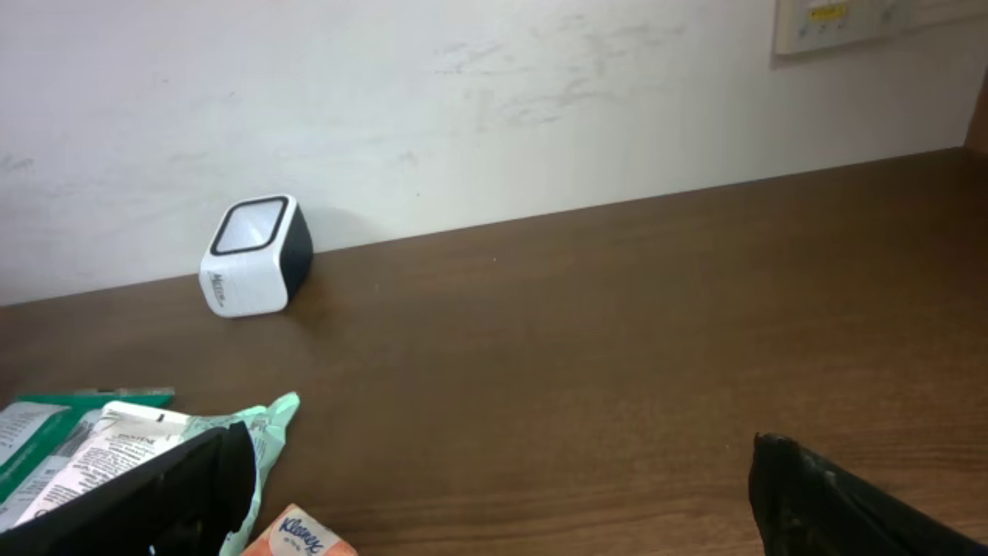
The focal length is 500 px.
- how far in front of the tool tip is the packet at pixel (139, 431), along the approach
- approximately 18.9cm
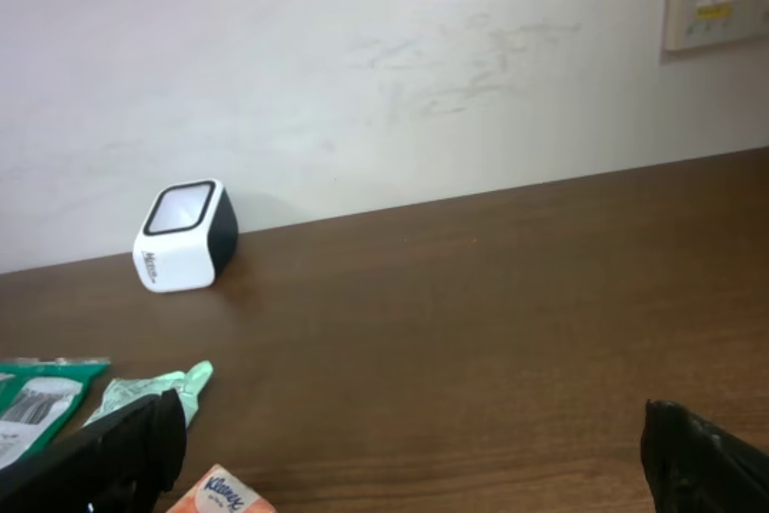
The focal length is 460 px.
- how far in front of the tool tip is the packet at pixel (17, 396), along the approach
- approximately 21.6cm
